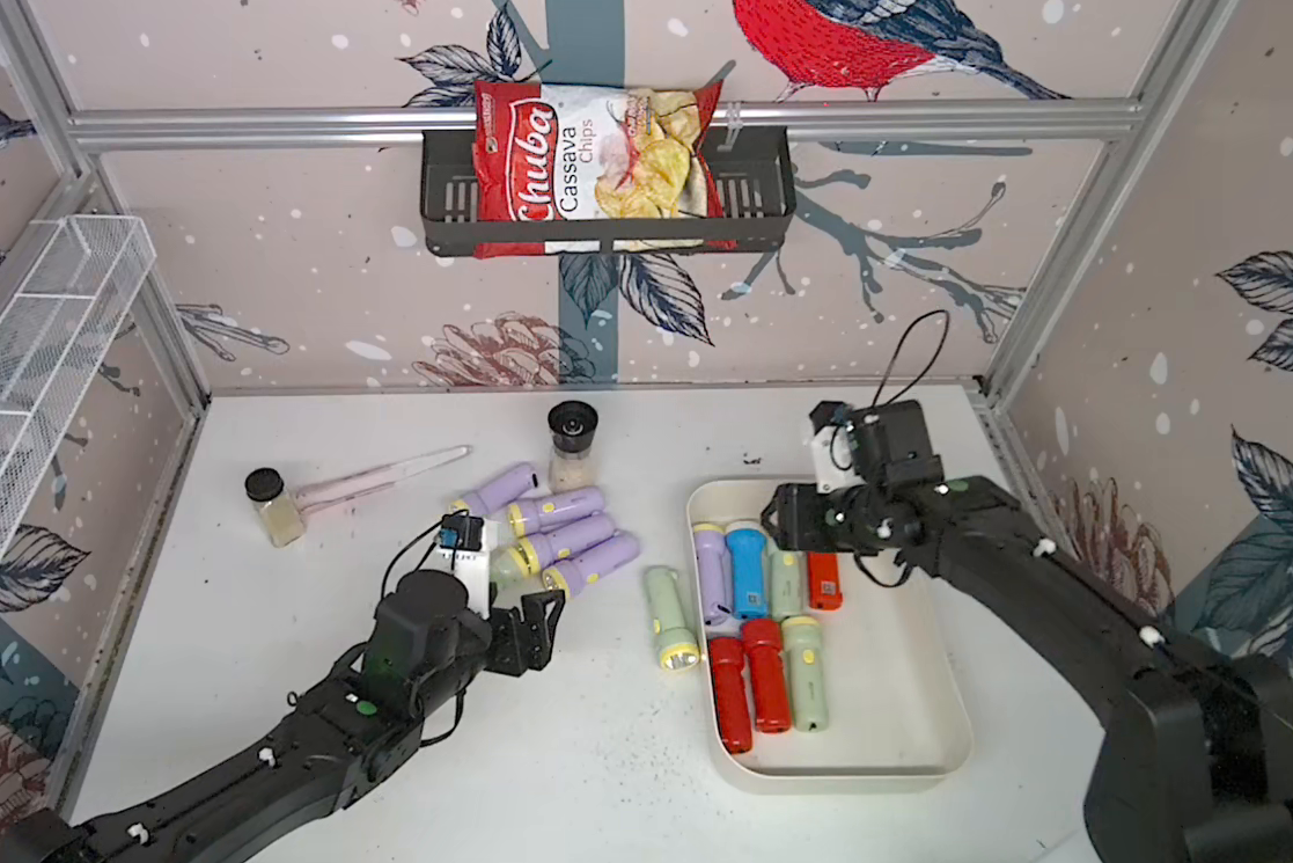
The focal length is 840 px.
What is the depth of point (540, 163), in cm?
88.6
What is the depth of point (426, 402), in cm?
125.7
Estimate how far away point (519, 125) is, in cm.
87.3
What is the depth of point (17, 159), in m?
0.902
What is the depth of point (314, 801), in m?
0.565
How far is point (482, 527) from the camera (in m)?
0.756
